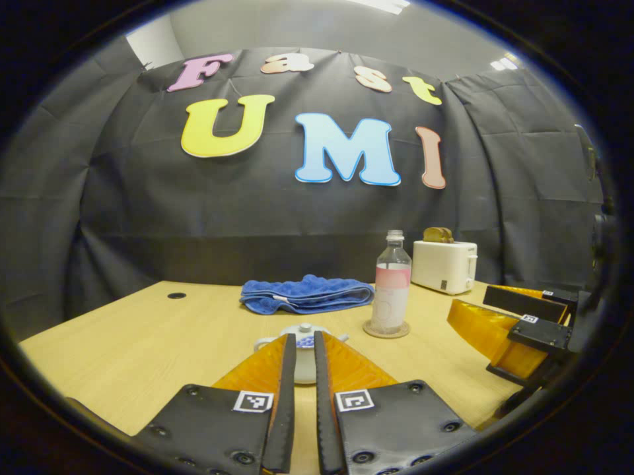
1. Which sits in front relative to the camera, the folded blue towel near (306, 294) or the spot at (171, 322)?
the spot at (171, 322)
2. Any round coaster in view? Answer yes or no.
yes
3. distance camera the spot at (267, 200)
67.5 centimeters
